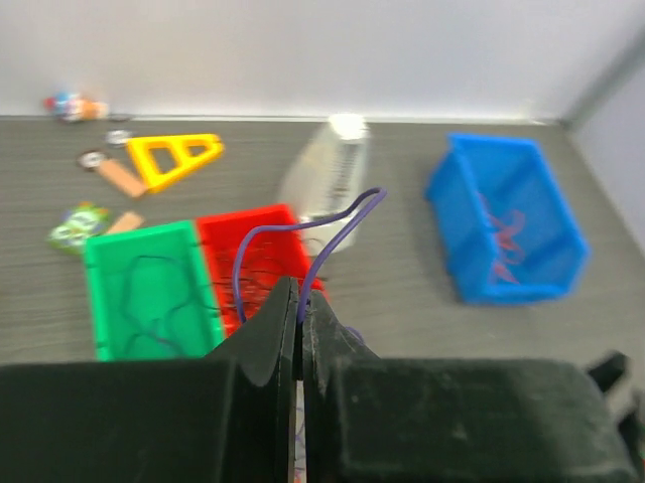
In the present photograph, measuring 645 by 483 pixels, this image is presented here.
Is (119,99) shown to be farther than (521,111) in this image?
No

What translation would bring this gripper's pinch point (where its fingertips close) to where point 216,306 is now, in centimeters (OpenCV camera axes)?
(-10.7, 5.1, 31.6)

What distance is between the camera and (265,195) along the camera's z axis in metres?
0.648

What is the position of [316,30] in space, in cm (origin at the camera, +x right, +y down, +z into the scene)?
(-0.8, -30.8, 63.4)

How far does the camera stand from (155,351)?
0.494 meters

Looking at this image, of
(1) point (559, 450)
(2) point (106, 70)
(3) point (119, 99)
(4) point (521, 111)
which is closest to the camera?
(1) point (559, 450)

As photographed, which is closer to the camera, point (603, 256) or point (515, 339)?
point (515, 339)

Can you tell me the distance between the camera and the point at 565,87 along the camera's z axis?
0.870 m

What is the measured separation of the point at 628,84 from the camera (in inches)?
32.96

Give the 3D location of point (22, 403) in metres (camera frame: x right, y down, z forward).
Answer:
(-0.022, 0.012, 0.031)

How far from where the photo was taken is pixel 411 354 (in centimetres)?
57.5

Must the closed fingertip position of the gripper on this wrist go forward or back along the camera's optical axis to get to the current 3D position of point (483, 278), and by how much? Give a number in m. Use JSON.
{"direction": "forward", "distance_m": 0.426}

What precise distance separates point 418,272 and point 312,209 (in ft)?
0.645

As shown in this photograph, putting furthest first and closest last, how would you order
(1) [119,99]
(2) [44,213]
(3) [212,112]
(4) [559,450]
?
(3) [212,112]
(1) [119,99]
(2) [44,213]
(4) [559,450]

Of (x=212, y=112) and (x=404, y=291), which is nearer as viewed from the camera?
(x=404, y=291)

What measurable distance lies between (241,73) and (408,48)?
271 millimetres

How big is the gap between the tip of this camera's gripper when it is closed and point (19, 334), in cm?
47.1

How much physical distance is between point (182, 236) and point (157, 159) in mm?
183

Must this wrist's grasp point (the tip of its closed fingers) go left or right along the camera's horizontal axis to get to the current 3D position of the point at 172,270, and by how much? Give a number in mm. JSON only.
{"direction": "left", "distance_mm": 184}

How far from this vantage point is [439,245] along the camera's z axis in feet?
2.227

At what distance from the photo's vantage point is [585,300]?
69.2 centimetres

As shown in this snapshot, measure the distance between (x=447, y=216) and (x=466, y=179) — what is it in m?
0.076

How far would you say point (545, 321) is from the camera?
653 millimetres

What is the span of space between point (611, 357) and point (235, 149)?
547 millimetres

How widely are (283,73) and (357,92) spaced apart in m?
0.140

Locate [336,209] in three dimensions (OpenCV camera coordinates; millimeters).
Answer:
(17, -41, 569)

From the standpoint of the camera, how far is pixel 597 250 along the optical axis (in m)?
0.755
